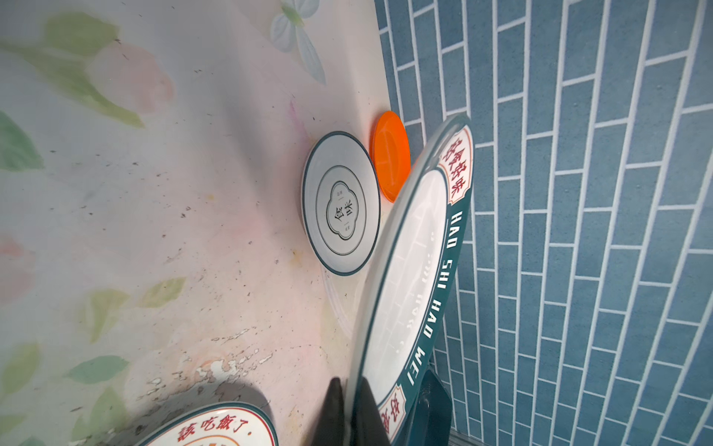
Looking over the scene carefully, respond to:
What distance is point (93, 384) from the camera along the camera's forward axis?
6.16 inches

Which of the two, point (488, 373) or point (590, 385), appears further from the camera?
point (488, 373)

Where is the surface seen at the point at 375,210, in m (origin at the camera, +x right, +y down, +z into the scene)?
(0.048, -0.051, 0.416)

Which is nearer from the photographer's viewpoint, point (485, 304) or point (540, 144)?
point (540, 144)

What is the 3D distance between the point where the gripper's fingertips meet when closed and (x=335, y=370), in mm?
295

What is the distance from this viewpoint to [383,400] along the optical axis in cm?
14.8

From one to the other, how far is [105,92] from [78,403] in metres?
0.181

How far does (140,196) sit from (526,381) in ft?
2.709

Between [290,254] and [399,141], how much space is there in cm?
32.3

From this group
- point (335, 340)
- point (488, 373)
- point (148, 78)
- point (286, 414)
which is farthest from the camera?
point (488, 373)

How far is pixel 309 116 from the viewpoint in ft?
0.998

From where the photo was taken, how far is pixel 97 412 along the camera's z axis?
0.158m

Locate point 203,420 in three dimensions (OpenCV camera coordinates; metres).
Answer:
(-0.116, 0.133, 0.201)

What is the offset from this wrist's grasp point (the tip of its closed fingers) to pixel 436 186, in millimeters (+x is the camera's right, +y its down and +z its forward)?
(56, -83, 59)

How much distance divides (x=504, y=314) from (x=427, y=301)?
1.617ft

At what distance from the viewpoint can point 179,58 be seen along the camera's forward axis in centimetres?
19.1

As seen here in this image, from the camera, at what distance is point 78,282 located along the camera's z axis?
151mm

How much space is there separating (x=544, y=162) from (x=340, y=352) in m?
0.442

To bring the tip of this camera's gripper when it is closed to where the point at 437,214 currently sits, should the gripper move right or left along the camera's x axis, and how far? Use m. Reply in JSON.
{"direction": "right", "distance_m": 0.063}

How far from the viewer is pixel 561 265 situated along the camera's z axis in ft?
1.545

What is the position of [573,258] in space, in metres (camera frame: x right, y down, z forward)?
(0.415, 0.025, 0.455)

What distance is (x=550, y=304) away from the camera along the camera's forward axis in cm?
51.2

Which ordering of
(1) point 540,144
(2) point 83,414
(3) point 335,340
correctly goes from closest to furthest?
1. (2) point 83,414
2. (3) point 335,340
3. (1) point 540,144

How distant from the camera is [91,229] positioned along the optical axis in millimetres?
155

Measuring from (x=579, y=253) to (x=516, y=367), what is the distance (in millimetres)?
323

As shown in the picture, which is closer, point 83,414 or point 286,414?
point 83,414

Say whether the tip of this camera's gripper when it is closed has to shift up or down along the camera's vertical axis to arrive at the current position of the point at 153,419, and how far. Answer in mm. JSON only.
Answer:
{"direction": "down", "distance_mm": 69}
